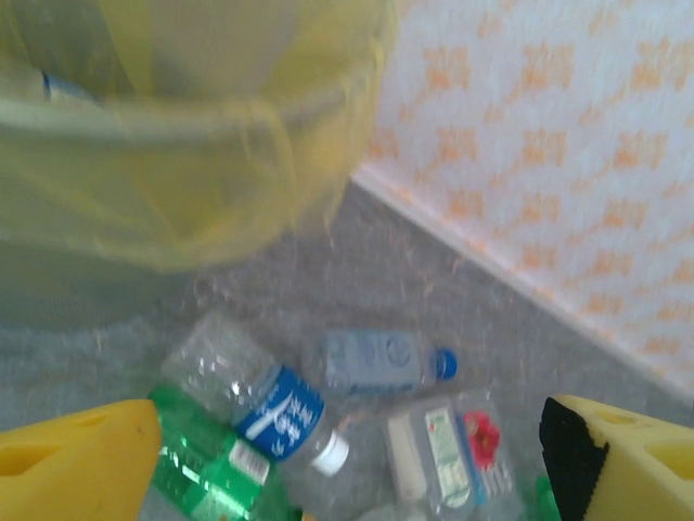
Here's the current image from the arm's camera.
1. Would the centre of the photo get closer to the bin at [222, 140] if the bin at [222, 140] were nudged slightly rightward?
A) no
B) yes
B) yes
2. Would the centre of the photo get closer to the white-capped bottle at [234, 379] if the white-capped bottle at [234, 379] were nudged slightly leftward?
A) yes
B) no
B) no
